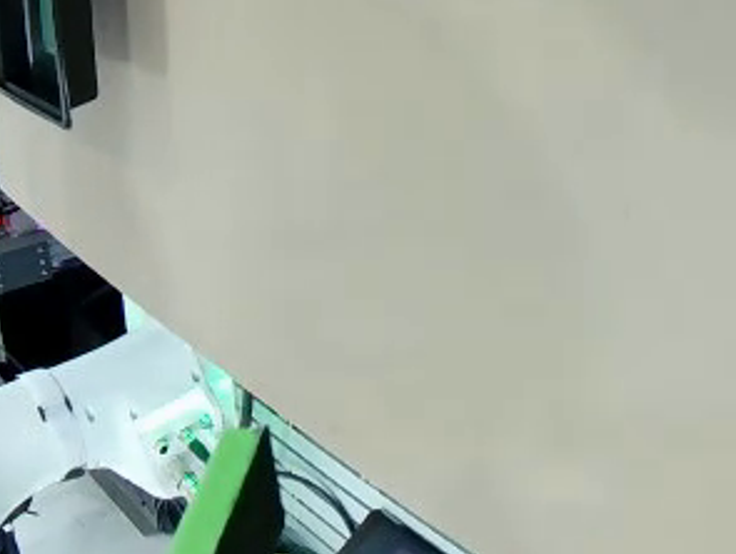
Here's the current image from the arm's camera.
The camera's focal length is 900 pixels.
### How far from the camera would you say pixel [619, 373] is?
32.7 cm

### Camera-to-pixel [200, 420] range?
92.0 cm

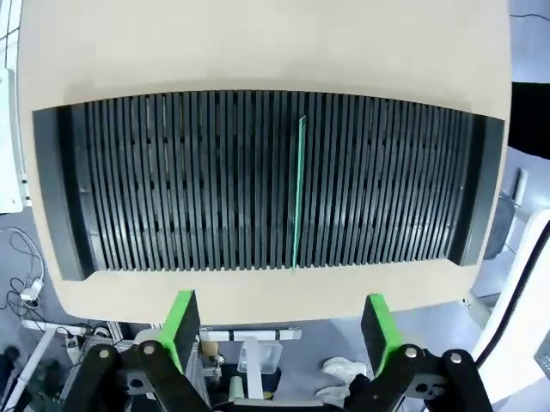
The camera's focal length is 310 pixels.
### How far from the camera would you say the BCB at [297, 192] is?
29.2 cm

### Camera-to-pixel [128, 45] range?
24.2 cm

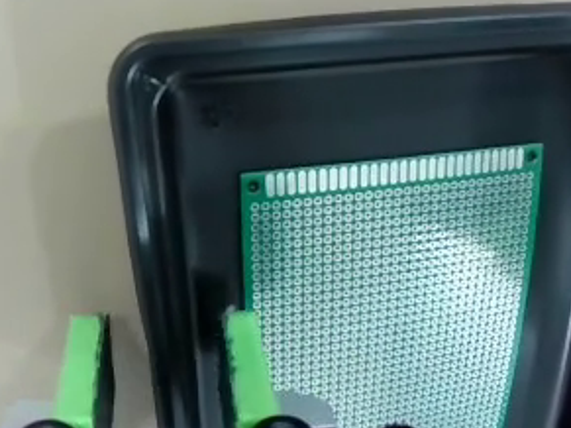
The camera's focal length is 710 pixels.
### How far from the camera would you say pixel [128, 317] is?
16.7 cm

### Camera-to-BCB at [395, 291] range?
18.1 cm

